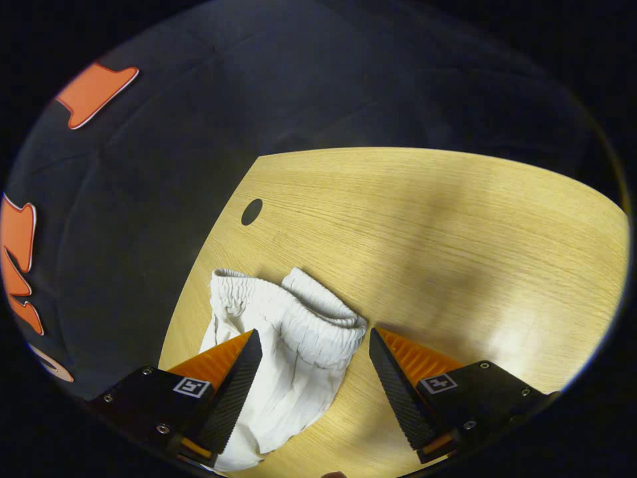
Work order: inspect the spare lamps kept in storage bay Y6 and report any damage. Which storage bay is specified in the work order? Bay Y6
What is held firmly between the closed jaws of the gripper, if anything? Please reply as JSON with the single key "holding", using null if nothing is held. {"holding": null}
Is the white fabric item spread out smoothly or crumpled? The white fabric item is crumpled.
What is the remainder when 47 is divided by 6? The remainder is 5.
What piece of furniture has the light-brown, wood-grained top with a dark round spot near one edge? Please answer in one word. Table
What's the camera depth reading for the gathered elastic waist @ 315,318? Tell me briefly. 15.6 cm.
